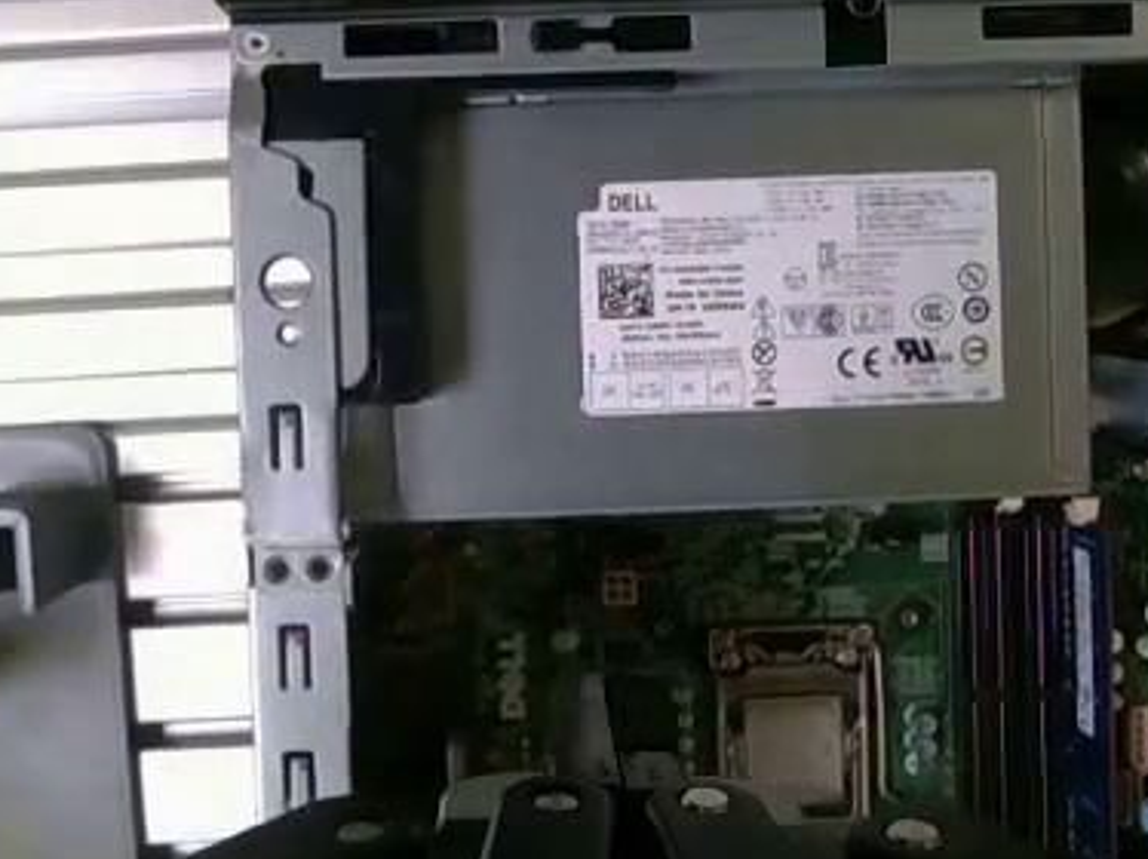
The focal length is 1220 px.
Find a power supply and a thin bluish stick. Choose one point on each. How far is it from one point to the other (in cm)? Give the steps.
Power supply: at (750, 302), depth ≈ 22.3 cm
Thin bluish stick: at (1085, 654), depth ≈ 34.7 cm
Offset in the image plane ≈ 15.6 cm
Depth offset = 34.7 - 22.3 = 12.4 cm
Total distance = √(offset in the image plane² + depth offset²) = √(15.6² + 12.4²) = 19.9 cm
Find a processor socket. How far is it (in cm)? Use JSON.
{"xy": [790, 707], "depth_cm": 36.4}
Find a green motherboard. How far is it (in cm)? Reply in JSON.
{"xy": [538, 642], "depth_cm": 36.7}
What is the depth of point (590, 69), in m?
0.212
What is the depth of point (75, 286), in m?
0.379
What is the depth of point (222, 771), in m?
0.382
